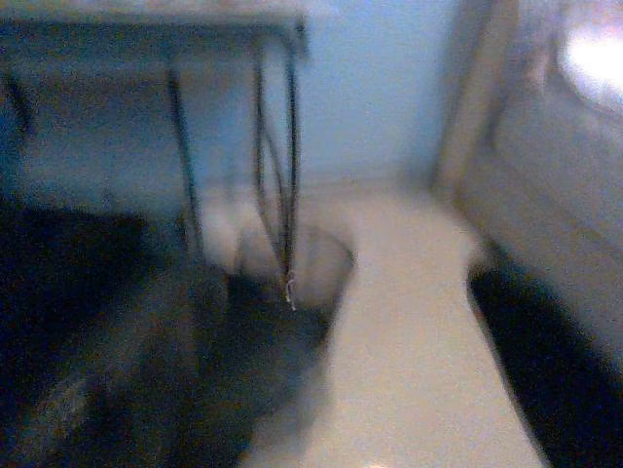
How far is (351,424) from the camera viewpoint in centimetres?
77.5

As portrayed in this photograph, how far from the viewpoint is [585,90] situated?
93.9 centimetres

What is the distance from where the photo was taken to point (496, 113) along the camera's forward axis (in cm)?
112.6

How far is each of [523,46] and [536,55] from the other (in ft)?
0.16

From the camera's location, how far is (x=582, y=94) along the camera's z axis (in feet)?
3.08

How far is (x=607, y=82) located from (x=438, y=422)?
2.852 ft

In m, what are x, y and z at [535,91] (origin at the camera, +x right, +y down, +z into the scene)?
(0.571, -0.374, 1.026)

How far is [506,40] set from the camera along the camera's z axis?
3.346 ft

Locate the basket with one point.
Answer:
[293,283]

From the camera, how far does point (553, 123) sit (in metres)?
0.98

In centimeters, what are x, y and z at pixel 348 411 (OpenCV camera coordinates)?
(6.6, 35.3, 79.2)

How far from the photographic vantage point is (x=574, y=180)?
3.115ft

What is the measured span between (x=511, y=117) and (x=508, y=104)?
0.04m

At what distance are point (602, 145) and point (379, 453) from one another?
0.82 meters

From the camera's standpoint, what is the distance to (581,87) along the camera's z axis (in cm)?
94.7
